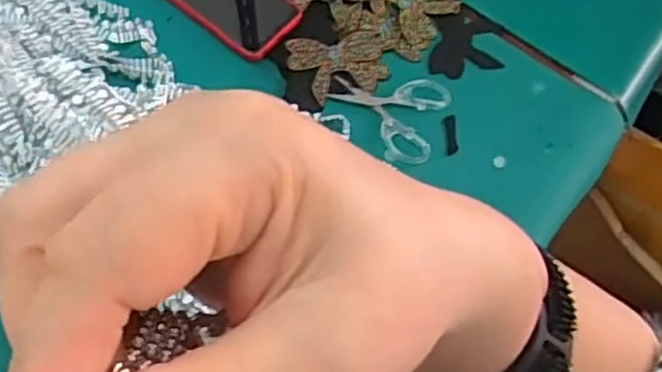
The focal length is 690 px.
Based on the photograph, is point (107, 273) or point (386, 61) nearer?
point (107, 273)

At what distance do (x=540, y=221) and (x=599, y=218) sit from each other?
450 millimetres

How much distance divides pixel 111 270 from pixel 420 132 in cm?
57.8

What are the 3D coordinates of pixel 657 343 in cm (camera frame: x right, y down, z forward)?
(12.6, 6.2, 28.3)

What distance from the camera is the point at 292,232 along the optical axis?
0.127 meters

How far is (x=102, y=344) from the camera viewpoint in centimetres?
11.2

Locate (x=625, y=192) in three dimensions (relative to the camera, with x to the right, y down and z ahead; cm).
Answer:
(45.8, 1.2, 114.3)

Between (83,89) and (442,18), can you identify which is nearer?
(83,89)

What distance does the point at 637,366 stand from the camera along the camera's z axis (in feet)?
0.886

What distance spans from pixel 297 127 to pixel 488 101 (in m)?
0.585

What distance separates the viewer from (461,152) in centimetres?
67.3

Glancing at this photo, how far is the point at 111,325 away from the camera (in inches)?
4.44

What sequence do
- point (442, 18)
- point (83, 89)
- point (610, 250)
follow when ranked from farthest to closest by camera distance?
point (610, 250) > point (442, 18) > point (83, 89)

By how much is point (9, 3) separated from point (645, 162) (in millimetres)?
877

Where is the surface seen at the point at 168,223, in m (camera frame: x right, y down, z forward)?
(-0.027, 0.006, 0.114)

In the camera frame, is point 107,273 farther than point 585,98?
No

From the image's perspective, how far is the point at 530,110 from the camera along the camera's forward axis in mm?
681

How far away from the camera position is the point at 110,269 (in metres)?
0.111

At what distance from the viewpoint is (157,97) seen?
63.0cm

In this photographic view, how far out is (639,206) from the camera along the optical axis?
44.80 inches

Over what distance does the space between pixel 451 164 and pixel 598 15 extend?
0.789 ft

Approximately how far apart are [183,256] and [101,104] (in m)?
0.533

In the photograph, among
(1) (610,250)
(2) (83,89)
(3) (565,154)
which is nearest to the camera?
(2) (83,89)
